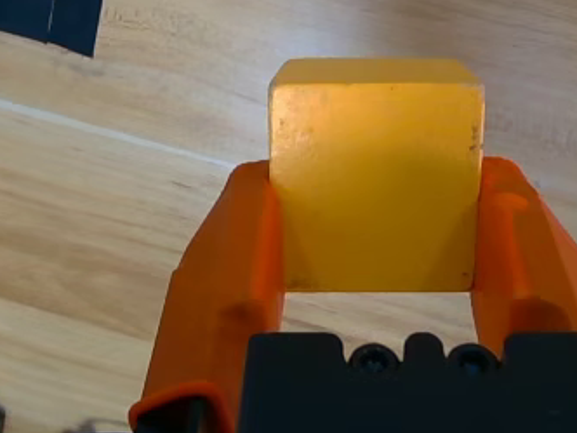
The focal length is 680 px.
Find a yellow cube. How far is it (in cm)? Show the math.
Position in the image: (374, 139)
Opposite edges: (270, 175), (480, 175)
Size in the image = 480 − 270 = 210 px
Physical size ≈ 3.9 cm
Distance from the camera = focal length × physical size ÷ size in the image = 680 × 3.9 ÷ 210 = 12.6 cm
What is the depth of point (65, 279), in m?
0.302
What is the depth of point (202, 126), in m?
0.278
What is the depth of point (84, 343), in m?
0.309
